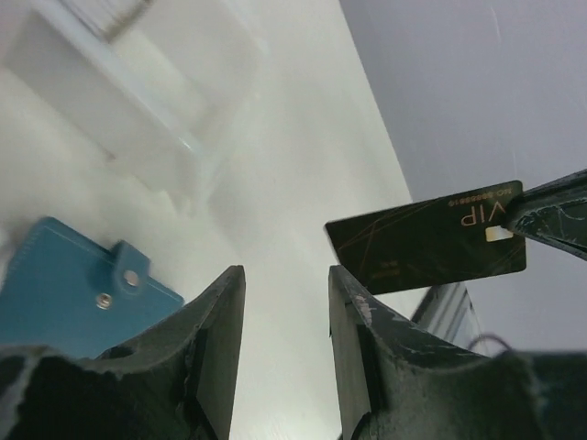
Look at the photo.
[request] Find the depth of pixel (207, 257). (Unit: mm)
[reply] Estimated at 309 mm.
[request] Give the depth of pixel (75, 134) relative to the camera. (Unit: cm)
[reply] About 25.0 cm from the camera.
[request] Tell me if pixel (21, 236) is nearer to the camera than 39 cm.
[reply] Yes
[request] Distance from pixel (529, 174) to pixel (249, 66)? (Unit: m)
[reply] Somewhere around 0.479 m.
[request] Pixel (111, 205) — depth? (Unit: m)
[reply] The camera is 0.259 m from pixel (111, 205).
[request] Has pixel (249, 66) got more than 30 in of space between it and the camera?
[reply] No
